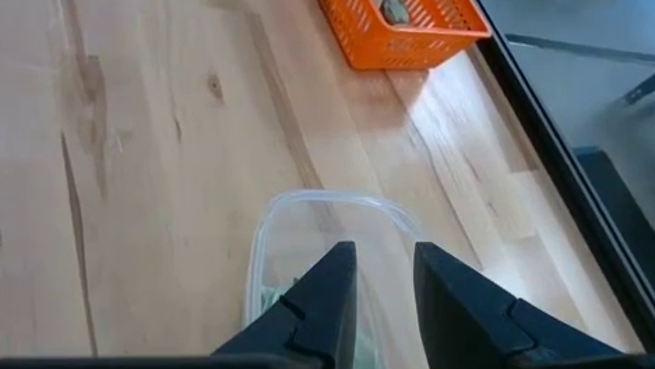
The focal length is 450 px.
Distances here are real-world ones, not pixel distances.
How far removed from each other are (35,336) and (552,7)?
316.2cm

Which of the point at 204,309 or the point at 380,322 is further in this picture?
the point at 380,322

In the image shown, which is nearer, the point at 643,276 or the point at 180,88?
the point at 180,88

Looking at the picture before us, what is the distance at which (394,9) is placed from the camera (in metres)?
0.369

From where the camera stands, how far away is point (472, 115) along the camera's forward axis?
383 mm

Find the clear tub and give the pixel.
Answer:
(326, 220)

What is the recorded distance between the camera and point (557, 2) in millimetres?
2810

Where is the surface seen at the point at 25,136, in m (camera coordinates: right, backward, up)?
(-0.142, -0.221, 0.023)

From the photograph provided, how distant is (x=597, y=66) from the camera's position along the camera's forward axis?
2584mm

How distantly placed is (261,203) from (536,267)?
0.683 ft

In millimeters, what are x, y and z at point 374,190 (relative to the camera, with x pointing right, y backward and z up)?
(31, -296, -4)

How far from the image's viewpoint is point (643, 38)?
3.119 m

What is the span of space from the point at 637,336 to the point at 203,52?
37.7 cm

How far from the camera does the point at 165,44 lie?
0.283 meters

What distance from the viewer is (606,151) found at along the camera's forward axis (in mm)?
2152

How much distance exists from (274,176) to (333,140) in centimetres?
5.4

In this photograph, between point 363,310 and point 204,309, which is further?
point 363,310

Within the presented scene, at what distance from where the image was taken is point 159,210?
23.1 cm
